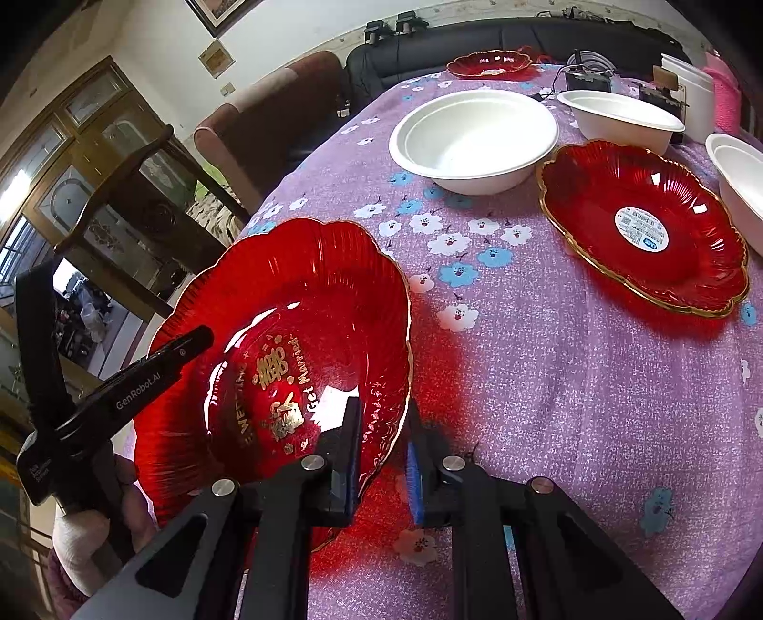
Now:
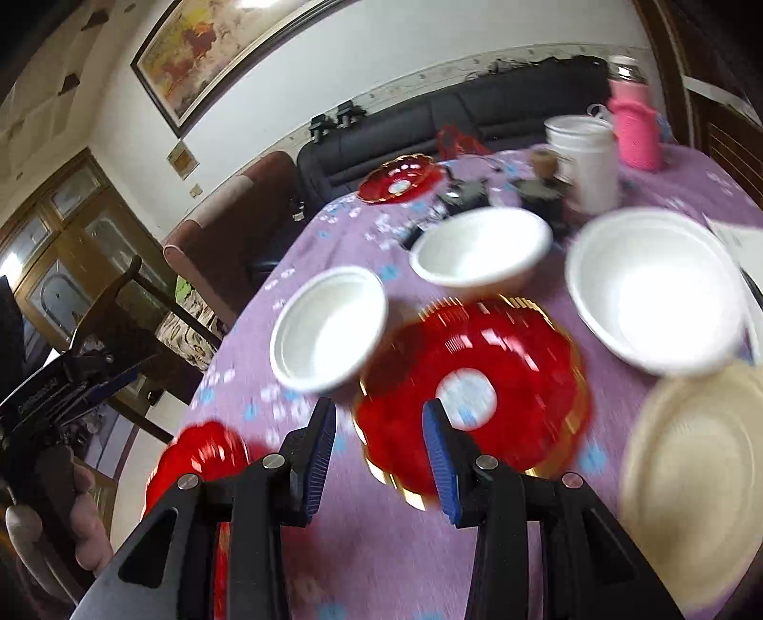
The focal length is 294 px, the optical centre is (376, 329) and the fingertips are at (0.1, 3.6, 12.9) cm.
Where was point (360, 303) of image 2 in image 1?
[513, 119]
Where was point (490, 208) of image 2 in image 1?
[619, 92]
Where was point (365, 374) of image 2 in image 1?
[540, 172]
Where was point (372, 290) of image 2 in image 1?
[530, 108]
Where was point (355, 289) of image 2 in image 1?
[502, 108]
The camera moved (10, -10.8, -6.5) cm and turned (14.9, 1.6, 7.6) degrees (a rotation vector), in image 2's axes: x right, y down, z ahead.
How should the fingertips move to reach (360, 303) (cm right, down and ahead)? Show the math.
Same point in image 1: (513, 119)
Lens distortion: too large to triangulate
Estimated depth: about 29.5 cm
Right of the camera = (x - centre x) * depth / focal length = (360 - 376) * 29.5 / 294 = -1.6 cm
Down from the camera = (y - centre y) * depth / focal length = (303 - 329) * 29.5 / 294 = -2.6 cm
From the fingertips = (right, down, depth) - fingertips = (-1.6, -2.6, 29.5) - (0.1, 3.6, 12.9) = (-1.7, -6.2, 16.6) cm
If I closed now, would that point be between the fingertips? no
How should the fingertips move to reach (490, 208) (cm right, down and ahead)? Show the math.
Same point in image 1: (619, 92)
Lens distortion: too large to triangulate
Estimated depth: about 28.2 cm
Right of the camera: about 12.4 cm
Down from the camera: about -13.2 cm
From the fingertips = (right, down, depth) - fingertips = (12.4, -13.2, 28.2) - (0.1, 3.6, 12.9) = (12.3, -16.8, 15.3) cm
If I closed now, would that point be between the fingertips? no
